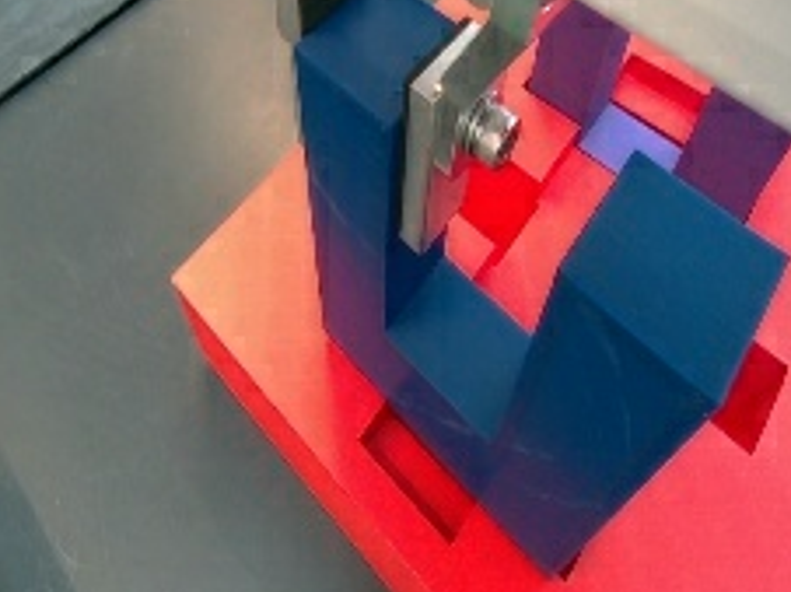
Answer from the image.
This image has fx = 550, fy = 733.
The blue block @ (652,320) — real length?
about 9.6 cm
